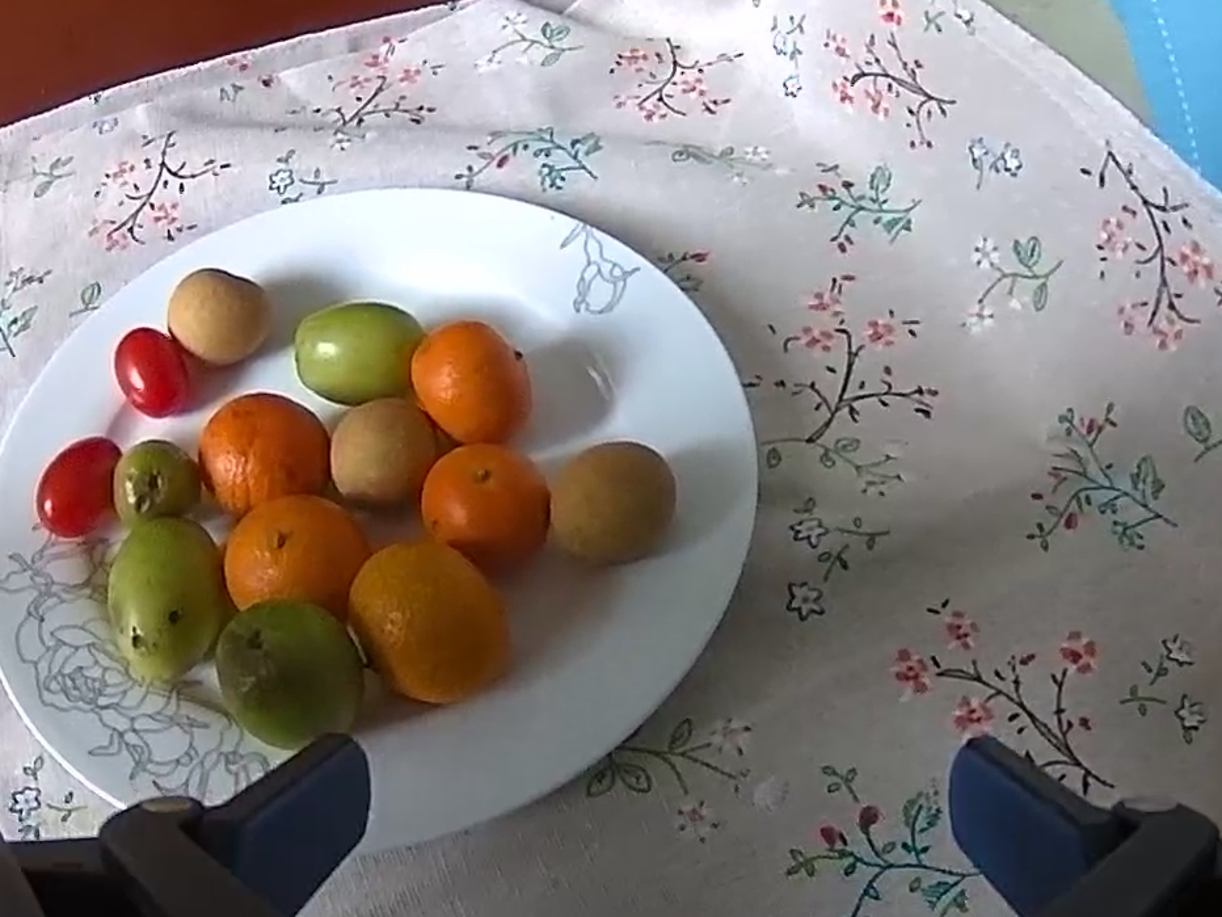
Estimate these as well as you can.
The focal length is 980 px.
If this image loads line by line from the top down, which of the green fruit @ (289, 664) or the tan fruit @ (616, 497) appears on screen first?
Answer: the tan fruit
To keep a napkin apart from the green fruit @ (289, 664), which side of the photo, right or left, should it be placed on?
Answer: right
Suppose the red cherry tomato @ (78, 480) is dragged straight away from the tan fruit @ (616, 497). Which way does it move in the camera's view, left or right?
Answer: left
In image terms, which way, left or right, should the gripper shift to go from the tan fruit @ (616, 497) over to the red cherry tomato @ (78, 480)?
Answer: left
